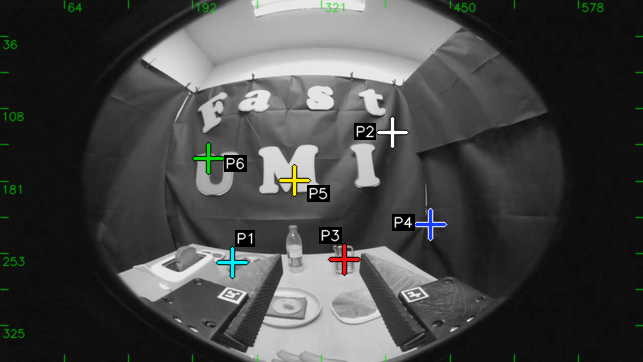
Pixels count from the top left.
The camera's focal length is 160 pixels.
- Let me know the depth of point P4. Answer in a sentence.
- The depth of point P4 is 86.9 cm.
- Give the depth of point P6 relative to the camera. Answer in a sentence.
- Measured from the camera, point P6 is 82.7 cm away.
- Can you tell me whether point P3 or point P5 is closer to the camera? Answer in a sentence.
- Of point P3 and point P5, the shallower in depth is point P3.
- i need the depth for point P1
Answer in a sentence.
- The z-distance from the camera to point P1 is 54.2 cm.
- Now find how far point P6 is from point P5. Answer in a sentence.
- As the crow flies, point P5 to point P6 is 60.4 cm.
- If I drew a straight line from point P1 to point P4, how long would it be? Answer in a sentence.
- The distance separating point P1 and point P4 is roughly 115.0 cm.
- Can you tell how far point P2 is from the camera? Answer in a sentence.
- Measured from the camera, point P2 is 102.1 cm away.
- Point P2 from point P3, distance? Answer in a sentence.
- The distance of point P2 from point P3 is about 96.6 cm.
